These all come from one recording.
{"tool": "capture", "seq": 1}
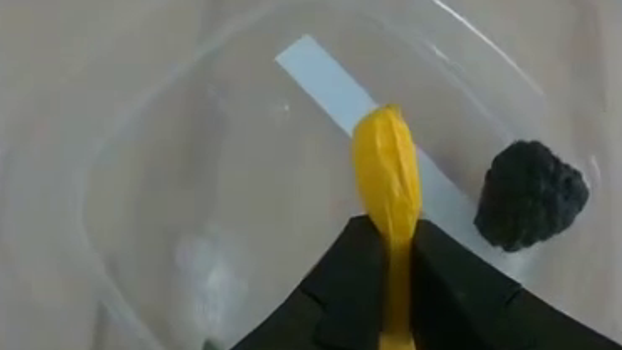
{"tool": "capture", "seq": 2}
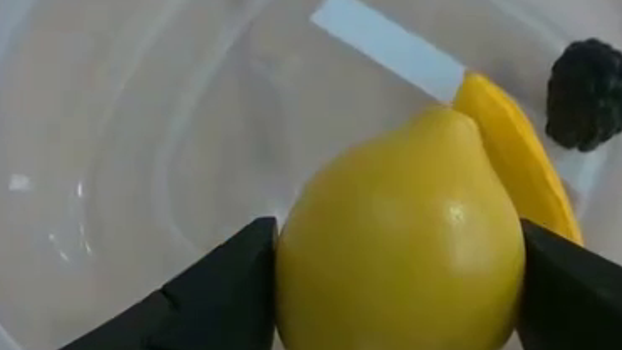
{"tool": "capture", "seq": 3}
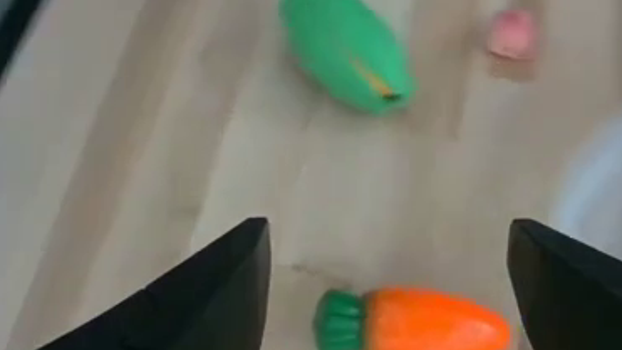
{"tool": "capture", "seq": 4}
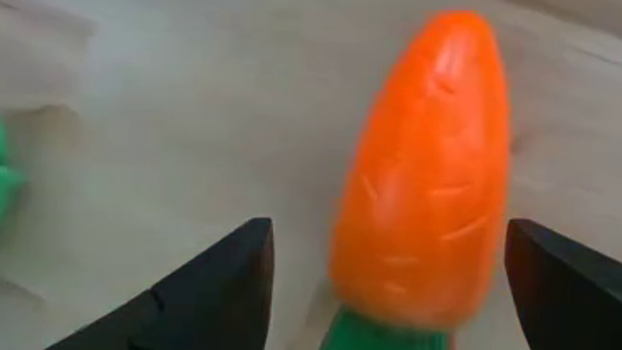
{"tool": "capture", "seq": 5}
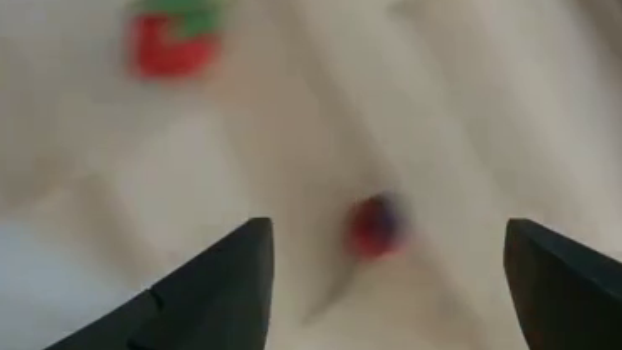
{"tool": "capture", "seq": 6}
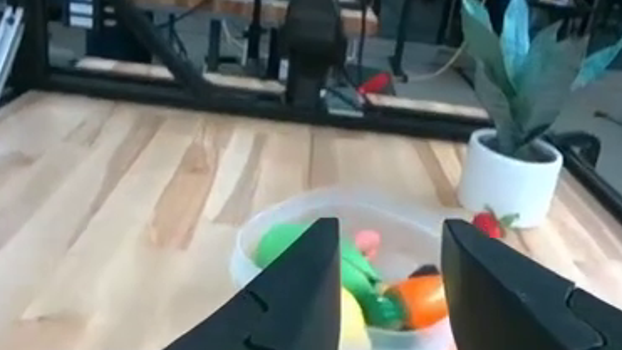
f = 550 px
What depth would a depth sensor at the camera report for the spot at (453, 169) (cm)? 66.5
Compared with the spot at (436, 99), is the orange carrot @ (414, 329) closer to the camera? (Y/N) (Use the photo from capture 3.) Y
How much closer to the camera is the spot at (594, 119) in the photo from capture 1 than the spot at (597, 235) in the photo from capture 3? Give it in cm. 13.7
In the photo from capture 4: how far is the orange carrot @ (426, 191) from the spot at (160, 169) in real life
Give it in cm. 9.5
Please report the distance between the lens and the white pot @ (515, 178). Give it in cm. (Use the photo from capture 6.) 53.1
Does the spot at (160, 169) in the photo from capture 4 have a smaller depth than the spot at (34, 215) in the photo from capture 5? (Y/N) Y
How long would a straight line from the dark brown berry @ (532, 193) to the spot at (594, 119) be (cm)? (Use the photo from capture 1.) 4.8
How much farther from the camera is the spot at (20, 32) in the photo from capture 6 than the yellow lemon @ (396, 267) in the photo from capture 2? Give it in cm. 62.0
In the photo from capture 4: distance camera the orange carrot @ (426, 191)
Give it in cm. 10.1
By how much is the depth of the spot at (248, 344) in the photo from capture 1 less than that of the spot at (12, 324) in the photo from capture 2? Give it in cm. 8.3
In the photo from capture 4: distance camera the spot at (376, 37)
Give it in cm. 14.7
